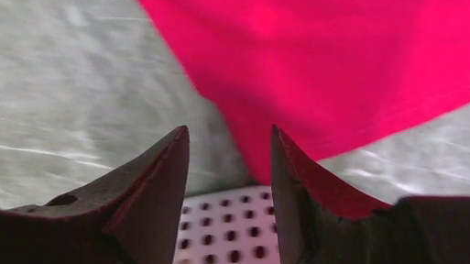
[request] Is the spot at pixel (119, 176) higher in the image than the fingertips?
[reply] No.
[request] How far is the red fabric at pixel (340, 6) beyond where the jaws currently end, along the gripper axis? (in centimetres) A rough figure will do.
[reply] Estimated 5 cm.
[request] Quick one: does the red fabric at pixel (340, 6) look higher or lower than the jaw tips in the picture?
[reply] The red fabric at pixel (340, 6) is higher in the picture.
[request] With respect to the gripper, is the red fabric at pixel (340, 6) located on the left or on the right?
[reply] Pretty sure it's right.
